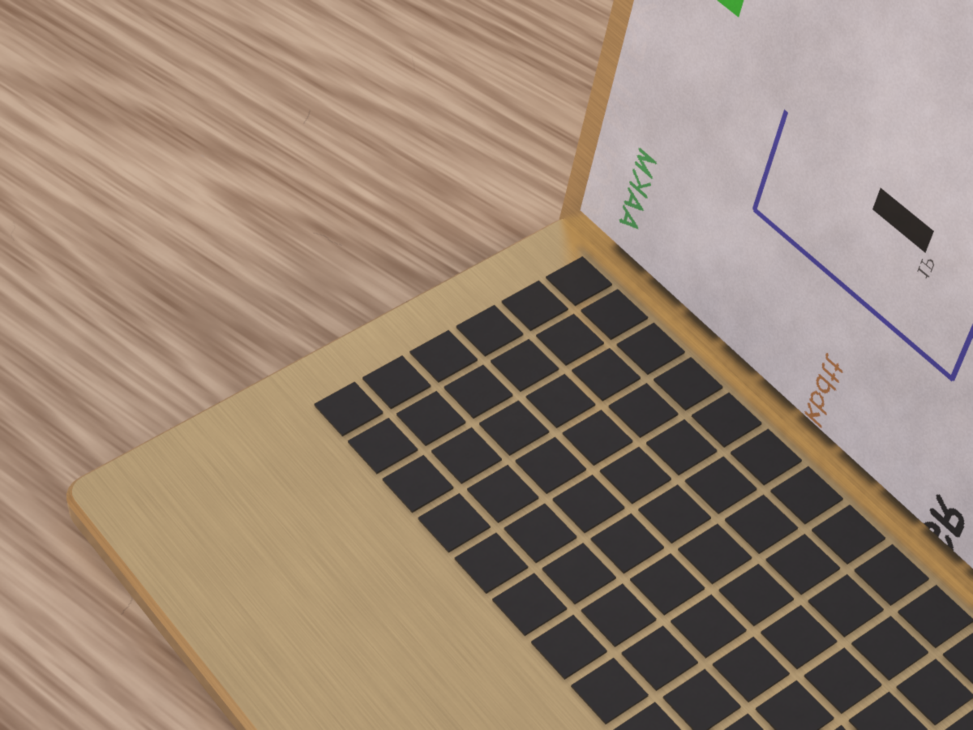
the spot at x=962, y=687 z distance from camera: 0.65m
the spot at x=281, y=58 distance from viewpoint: 0.84m
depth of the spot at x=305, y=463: 0.70m
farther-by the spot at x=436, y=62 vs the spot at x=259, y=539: 0.16m
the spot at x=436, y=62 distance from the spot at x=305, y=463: 0.21m
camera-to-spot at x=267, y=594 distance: 0.67m
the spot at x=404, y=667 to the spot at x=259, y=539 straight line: 0.06m
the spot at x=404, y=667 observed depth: 0.65m
